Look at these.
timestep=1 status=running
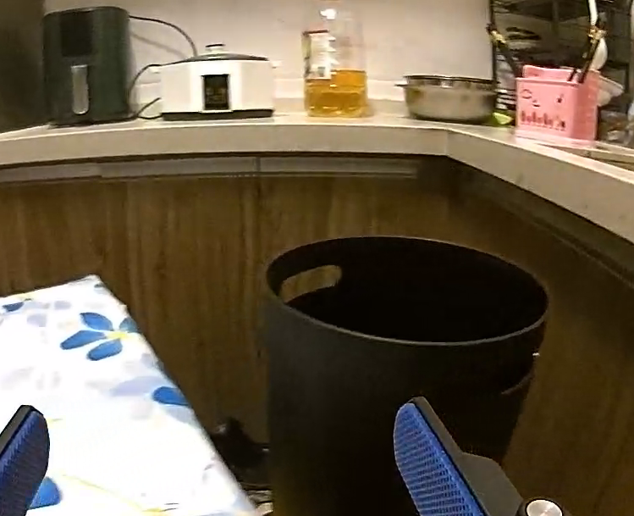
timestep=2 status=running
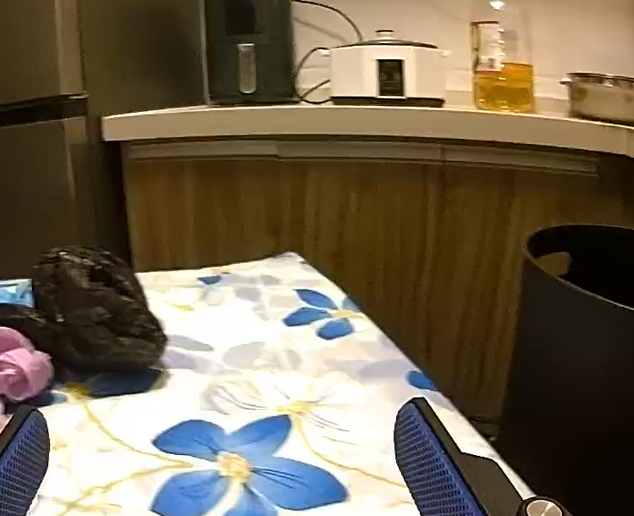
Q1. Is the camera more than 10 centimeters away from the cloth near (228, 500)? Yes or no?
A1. yes

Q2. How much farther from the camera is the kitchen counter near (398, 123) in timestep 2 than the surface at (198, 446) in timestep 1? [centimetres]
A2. 53.9 centimeters

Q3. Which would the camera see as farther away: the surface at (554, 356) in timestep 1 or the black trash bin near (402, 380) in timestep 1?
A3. the surface at (554, 356) in timestep 1

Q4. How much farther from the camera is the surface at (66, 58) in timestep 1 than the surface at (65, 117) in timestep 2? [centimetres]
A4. 25.5 centimeters

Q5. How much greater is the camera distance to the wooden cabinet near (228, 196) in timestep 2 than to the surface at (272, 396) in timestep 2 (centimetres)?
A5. 64.6 centimeters

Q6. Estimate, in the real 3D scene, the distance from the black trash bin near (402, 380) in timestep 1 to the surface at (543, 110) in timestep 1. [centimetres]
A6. 73.6 centimeters

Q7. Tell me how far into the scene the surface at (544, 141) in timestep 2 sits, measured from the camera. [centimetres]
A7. 81.7 centimeters

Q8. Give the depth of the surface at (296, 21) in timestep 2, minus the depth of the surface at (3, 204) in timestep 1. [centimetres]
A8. 46.2 centimeters

